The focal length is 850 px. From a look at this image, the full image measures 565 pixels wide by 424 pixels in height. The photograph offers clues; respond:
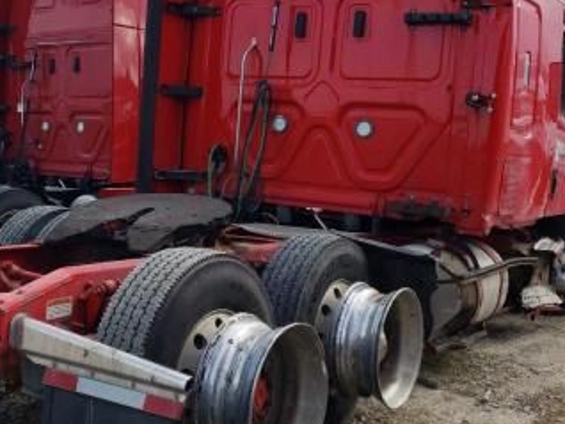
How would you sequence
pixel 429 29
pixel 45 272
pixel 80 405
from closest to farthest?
pixel 80 405
pixel 45 272
pixel 429 29

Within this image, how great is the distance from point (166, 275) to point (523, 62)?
314 centimetres

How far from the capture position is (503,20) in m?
4.80

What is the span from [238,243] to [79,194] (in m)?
3.82

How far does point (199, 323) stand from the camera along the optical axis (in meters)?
2.96

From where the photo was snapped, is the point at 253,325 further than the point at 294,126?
No

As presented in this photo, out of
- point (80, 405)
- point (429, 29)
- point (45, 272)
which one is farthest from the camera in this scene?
point (429, 29)

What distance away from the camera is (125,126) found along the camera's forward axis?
7592mm

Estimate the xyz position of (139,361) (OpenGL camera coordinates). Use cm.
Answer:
(-43, -45, -254)

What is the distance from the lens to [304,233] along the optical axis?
455 centimetres

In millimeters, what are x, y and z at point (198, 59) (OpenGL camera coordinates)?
(-550, 1000, -5481)

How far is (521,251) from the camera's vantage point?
638 centimetres

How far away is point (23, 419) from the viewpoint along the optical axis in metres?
3.98

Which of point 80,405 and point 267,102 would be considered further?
point 267,102

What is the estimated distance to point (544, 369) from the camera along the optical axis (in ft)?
19.2

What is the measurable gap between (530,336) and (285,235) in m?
2.99

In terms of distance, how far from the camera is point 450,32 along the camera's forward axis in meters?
4.89

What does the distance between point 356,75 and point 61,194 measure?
3.95m

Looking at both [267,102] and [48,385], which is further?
[267,102]

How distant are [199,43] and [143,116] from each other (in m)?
0.64

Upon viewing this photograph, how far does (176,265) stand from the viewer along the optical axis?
3.00 m

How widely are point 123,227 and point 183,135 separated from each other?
155 cm

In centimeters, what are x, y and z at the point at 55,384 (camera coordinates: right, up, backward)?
(-72, -55, -266)
